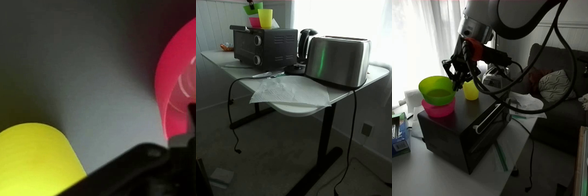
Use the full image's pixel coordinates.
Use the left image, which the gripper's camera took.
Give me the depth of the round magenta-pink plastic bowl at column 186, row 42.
Close to 8.7 inches.
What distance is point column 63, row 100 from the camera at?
It's roughly 9.8 inches from the lens.
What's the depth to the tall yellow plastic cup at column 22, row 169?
The depth is 7.8 inches.
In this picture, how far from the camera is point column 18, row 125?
Around 9.8 inches.
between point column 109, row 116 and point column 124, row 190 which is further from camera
That would be point column 109, row 116.
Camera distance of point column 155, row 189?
Maybe 4.7 inches.
